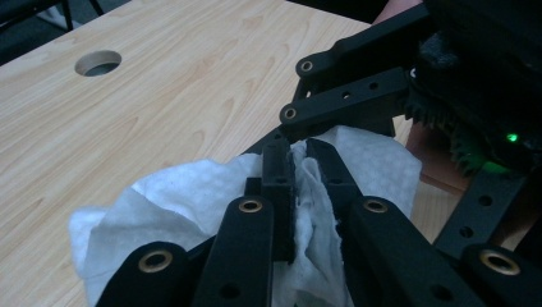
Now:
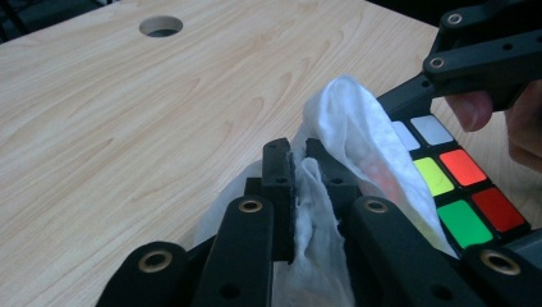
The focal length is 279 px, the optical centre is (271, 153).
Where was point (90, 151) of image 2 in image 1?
[17, 217]
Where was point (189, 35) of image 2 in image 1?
[128, 69]
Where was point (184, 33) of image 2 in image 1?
[123, 68]
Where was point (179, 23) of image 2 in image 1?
[118, 57]
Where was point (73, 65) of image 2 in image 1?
[1, 119]
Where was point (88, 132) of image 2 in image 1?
[16, 194]
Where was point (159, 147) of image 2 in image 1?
[93, 202]
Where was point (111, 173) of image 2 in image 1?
[40, 239]
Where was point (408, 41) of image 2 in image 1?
hidden
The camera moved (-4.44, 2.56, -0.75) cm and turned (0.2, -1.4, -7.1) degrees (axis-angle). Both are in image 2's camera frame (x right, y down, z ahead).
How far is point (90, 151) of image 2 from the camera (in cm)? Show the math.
In image 1: (17, 217)
Lens distortion: small
Without the rotation = (17, 217) rotated by (-0.2, 1.4, 7.1) degrees = (23, 186)
Parallax in x = 23 - 90 = -67 px
Pixels from centre = 23 - 271 = -248 px
Depth = (focal length * move right - pixels from centre * move ahead) / parallax = (279 * (-4.44) - (-248) * (-0.75)) / (-67) = (-1238.76 - 186) / (-67) = -1424.76 / (-67) = 21.3 cm
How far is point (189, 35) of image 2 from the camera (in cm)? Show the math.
In image 1: (128, 69)
Lens distortion: small
Without the rotation = (128, 69) rotated by (-0.2, 1.4, 7.1) degrees = (148, 55)
Parallax in x = 148 - 189 = -41 px
Pixels from centre = 148 - 271 = -123 px
Depth = (focal length * move right - pixels from centre * move ahead) / parallax = (279 * (-4.44) - (-123) * (-0.75)) / (-41) = (-1238.76 - 92.25) / (-41) = -1331.01 / (-41) = 32.5 cm
